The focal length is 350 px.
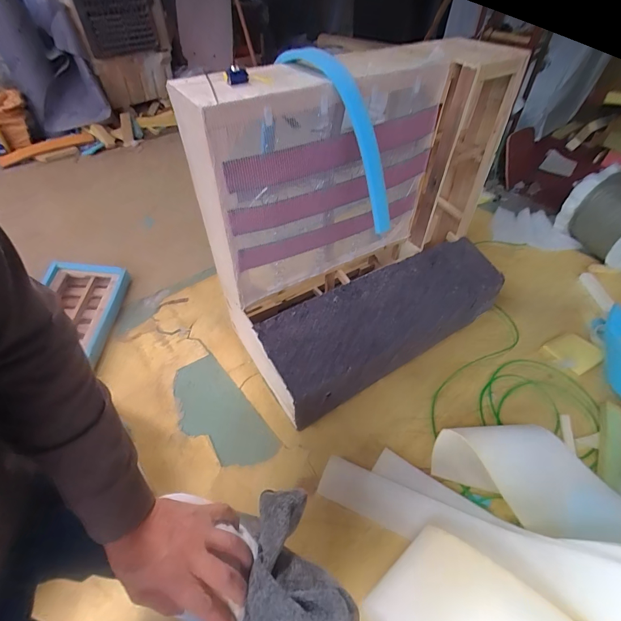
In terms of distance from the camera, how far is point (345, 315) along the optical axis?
54.35 inches

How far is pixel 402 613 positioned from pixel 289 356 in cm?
77.4

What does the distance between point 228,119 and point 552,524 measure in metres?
1.45

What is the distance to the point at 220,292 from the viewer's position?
1.72 metres

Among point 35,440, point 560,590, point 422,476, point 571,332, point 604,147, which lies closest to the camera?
point 35,440

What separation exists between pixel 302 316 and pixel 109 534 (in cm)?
100.8

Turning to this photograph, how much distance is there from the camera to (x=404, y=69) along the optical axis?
97.1 cm

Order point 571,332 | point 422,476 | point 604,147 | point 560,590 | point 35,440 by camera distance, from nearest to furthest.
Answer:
point 35,440
point 560,590
point 422,476
point 571,332
point 604,147

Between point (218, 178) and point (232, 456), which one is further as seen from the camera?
point (232, 456)

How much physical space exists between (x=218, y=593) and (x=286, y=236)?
97.7cm

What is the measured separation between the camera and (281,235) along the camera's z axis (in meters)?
1.17

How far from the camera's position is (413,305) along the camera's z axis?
1.43 metres

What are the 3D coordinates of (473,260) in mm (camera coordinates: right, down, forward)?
(710, -215, 1524)

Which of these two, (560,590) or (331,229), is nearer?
(560,590)

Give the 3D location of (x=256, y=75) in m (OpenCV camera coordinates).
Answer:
(-0.164, -0.715, 1.066)

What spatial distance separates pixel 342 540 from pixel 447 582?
1.128 ft

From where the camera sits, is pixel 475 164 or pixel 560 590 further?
pixel 475 164

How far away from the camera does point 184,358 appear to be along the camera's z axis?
1.59 meters

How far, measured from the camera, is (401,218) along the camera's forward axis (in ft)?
4.64

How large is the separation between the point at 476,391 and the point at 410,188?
0.84 meters

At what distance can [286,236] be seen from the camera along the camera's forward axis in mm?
1180

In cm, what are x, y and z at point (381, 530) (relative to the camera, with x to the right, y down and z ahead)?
(22.5, 69.7, 111.1)

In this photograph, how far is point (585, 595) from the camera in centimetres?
80.9
